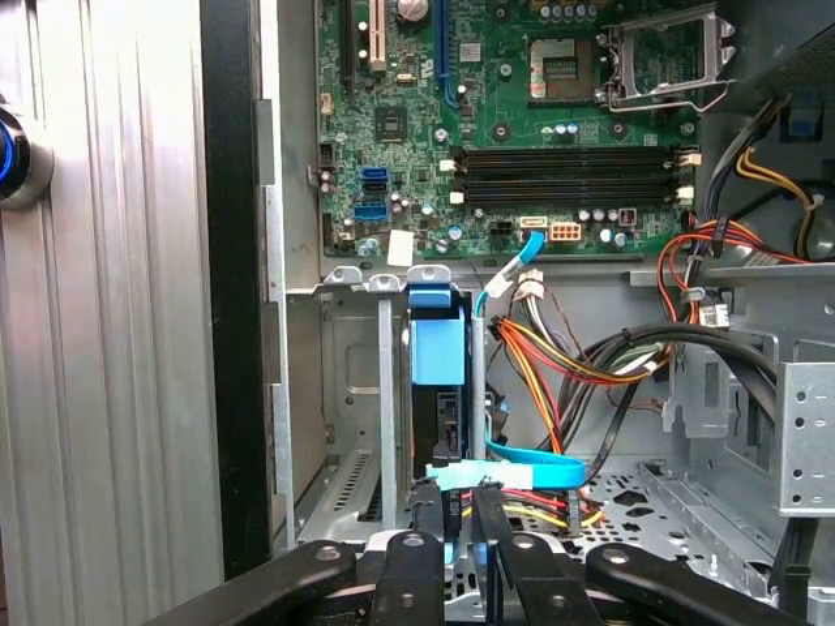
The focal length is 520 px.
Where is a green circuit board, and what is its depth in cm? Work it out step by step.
Position in the image: (393, 120)
Endpoints: (320, 129), (697, 129)
Apparent span = 697 - 320 = 377 px
Physical span ≈ 24.8 cm
Depth = focal length * physical span / apparent span = 520 * 24.8 / 377 = 34.2 cm
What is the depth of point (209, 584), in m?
0.396
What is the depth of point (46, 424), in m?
0.391
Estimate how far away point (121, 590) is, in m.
0.400
